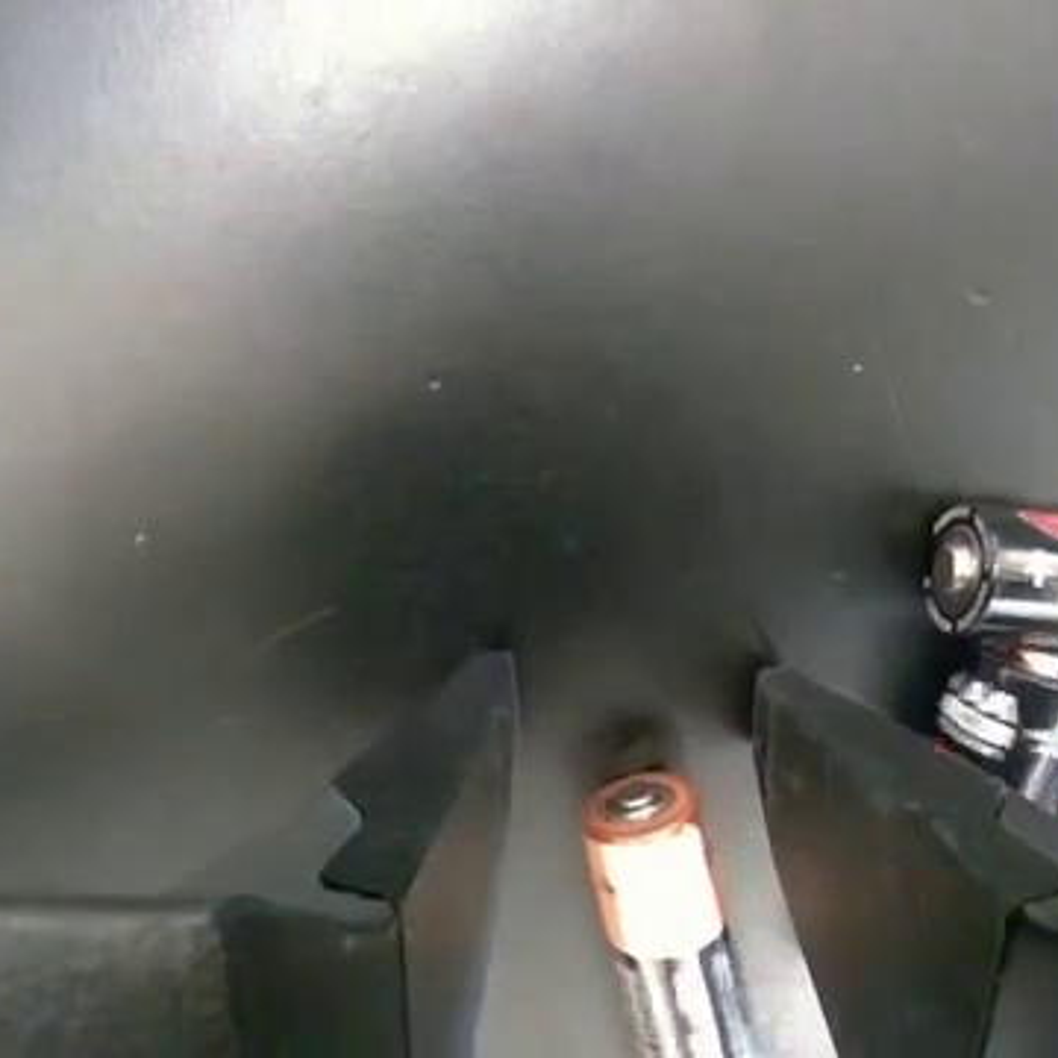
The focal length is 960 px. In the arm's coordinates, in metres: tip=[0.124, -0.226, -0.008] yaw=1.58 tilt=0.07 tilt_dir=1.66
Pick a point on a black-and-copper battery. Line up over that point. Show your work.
Black-and-copper battery: at (648, 865)
Where the gripper would land: (630, 704)
Gap right in the image ≈ 0.001 m
Gap up in the image ≈ -0.013 m
Image right, in the arm's axes = (cos(yaw), sin(yaw)) = (cos(1.58), sin(1.58)) = (-0.009, 1.000)
Image up, in the arm's axes = (-sin(yaw), cos(yaw)) = (-1.000, -0.009)
Move = gap right * image right + gap up * image up = 0.001 * (-0.009, 1.000) + (-0.013) * (-1.000, -0.009) = (0.013, 0.001) m
New position = tip + move = (0.124, -0.226) + (0.013, 0.001) = (0.137, -0.225) m
Length of the move = sqrt(0.013^2 + 0.001^2) = 0.013 m
Lined up before the move (within 0.02 m)? 0.013 < 0.02, so yes
